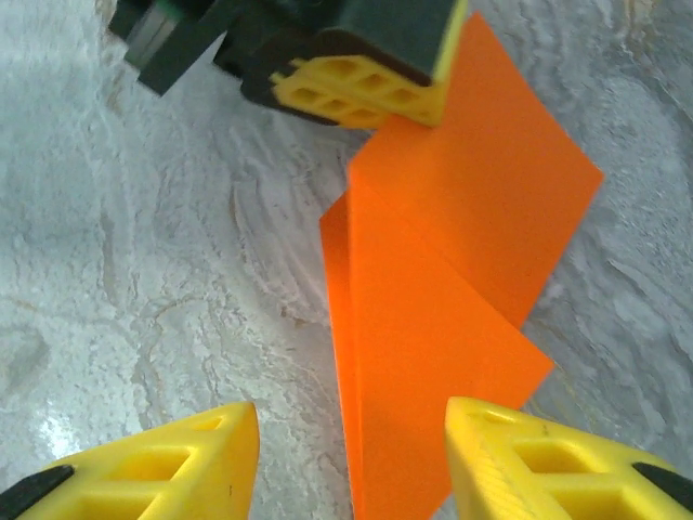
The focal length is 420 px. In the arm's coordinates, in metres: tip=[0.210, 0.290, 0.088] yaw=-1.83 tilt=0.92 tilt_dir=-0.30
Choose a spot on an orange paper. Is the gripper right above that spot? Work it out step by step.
Orange paper: pixel (413, 222)
Where the gripper would land: (342, 444)
Gap right in the image ≈ 0.024 m
Gap up in the image ≈ 0.067 m
Image right, in the arm's axes = (cos(yaw), sin(yaw)) = (cos(-1.83), sin(-1.83)) = (-0.256, -0.967)
Image up, in the arm's axes = (-sin(yaw), cos(yaw)) = (0.967, -0.256)
Move = gap right × image right + gap up × image up = 0.024 × (-0.256, -0.967) + 0.067 × (0.967, -0.256) = (0.059, -0.040) m
New position = tip + move = (0.210, 0.290) + (0.059, -0.040) = (0.269, 0.250) m
Length of the move = √(0.059² + (-0.040)²) = 0.071 m
Lined up (within 0.02 m)? 0.071 ≥ 0.02, so no
